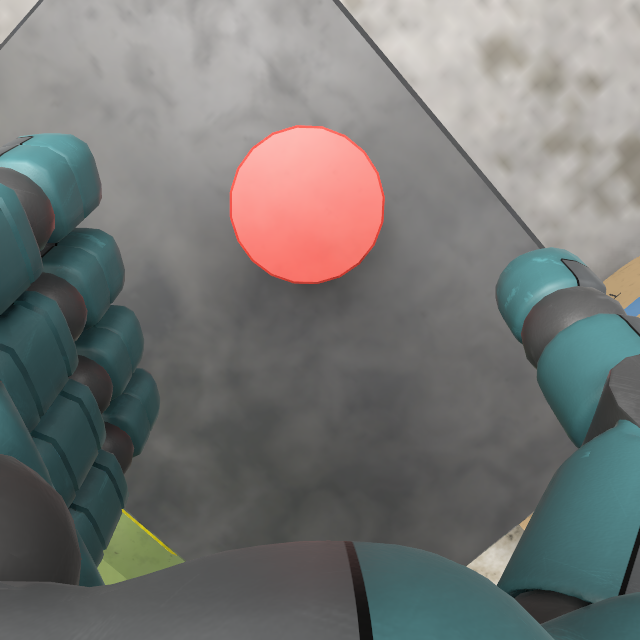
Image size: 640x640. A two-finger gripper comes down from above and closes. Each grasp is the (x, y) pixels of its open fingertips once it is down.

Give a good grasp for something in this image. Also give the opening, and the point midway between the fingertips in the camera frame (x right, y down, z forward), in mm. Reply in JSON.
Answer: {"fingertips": [[229, 243], [388, 170]], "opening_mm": 90, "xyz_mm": [-6, -58, 268]}

